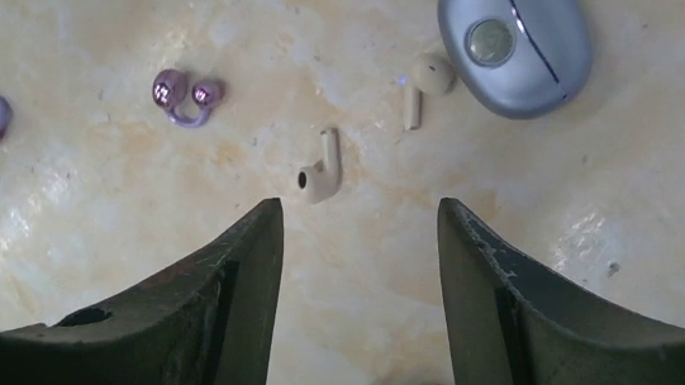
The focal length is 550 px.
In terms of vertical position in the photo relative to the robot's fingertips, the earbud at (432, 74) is further up.
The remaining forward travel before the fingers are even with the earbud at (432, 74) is 2.9in.
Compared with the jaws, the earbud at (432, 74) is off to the right.
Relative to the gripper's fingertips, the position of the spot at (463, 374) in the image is lower.
